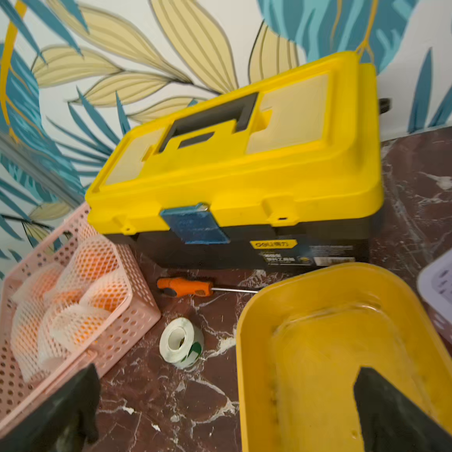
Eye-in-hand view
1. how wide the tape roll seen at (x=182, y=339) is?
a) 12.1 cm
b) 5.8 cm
b) 5.8 cm
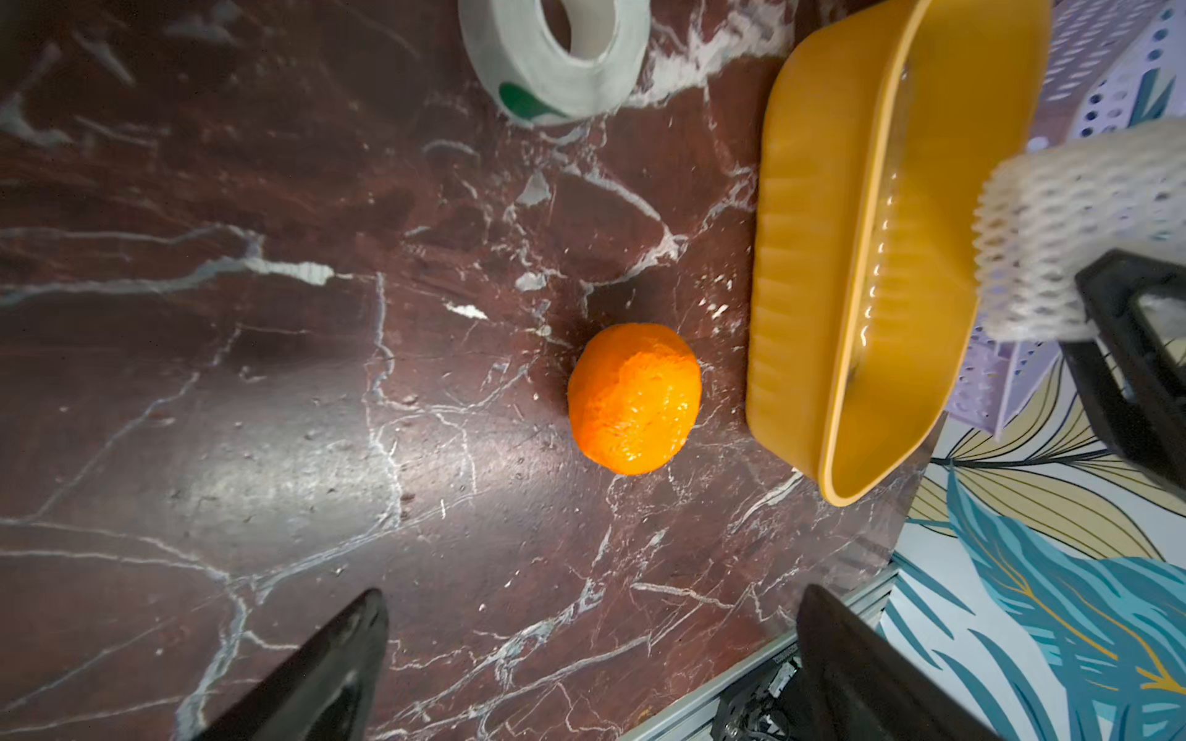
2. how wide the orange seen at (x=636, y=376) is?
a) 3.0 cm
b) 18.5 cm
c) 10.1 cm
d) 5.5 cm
d) 5.5 cm
